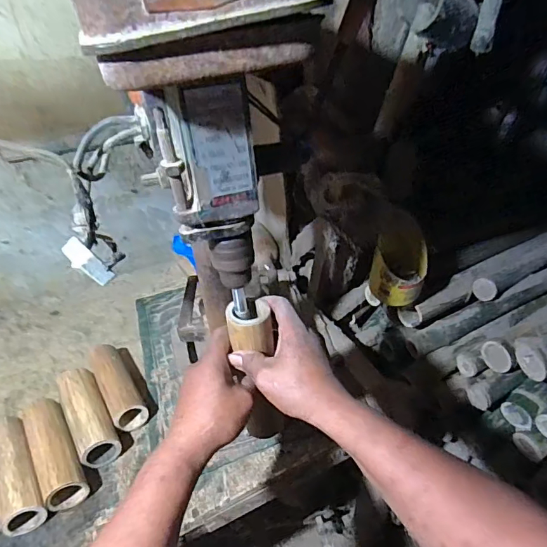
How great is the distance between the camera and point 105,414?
69.1 centimetres

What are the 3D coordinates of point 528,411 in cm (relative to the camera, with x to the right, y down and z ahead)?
(44.4, 24.2, 72.4)

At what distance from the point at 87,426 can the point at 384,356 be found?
0.560m

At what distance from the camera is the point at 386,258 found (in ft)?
2.497

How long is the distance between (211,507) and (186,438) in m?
0.252

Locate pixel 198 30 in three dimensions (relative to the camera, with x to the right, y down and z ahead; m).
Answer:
(-0.040, -0.134, 0.274)

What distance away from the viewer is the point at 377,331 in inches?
36.57

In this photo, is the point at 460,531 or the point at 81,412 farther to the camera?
the point at 81,412

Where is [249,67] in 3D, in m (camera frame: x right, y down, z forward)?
(-0.013, -0.126, 0.300)

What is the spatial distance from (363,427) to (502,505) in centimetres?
12.3

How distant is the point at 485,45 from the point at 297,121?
1.093 feet

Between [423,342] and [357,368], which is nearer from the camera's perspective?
[357,368]

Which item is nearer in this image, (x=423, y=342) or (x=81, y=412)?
(x=81, y=412)

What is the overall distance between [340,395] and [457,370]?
558 millimetres

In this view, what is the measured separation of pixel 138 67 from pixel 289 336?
0.248 m

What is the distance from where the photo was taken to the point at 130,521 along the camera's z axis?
341mm

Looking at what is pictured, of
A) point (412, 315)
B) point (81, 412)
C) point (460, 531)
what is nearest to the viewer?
point (460, 531)

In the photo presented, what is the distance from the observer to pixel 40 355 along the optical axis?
2.905ft

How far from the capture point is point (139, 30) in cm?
27.0

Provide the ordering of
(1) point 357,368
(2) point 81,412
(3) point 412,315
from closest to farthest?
1. (2) point 81,412
2. (1) point 357,368
3. (3) point 412,315

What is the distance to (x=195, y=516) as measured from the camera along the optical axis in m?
0.575

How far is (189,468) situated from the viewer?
0.386m

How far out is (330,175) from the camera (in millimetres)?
788
